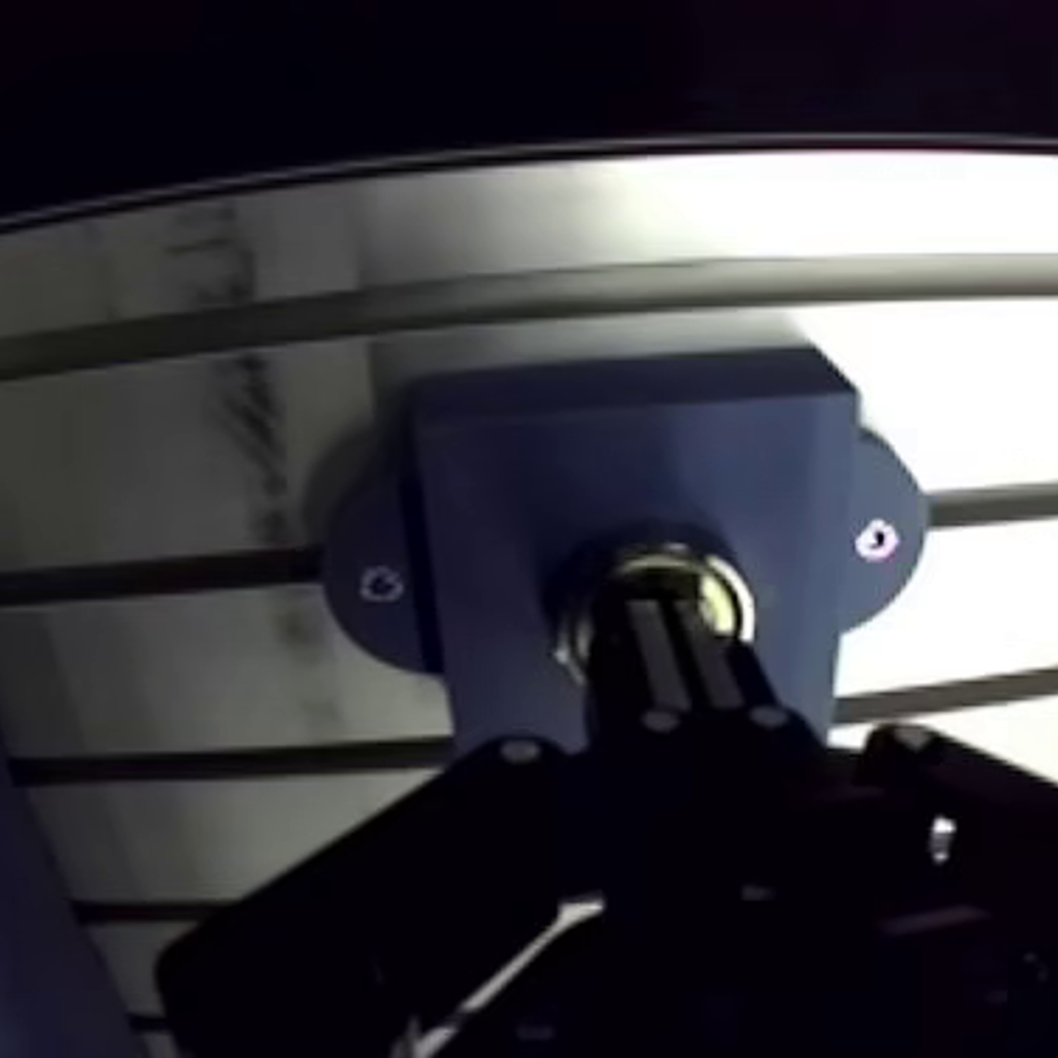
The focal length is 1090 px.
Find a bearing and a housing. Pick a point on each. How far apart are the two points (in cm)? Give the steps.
Bearing: pixel (651, 558), depth ≈ 17.8 cm
Housing: pixel (524, 465), depth ≈ 17.7 cm
Difference across the image ≈ 2.6 cm
Depth difference = 17.8 - 17.7 = 0.1 cm
Total distance = √(difference across the image² + depth difference²) = √(2.6² + 0.1²) = 2.6 cm
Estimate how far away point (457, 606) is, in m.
0.189
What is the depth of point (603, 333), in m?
0.191
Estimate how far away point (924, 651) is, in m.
0.226
